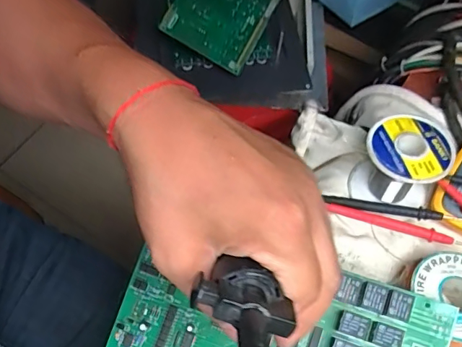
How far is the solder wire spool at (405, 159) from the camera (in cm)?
38.4
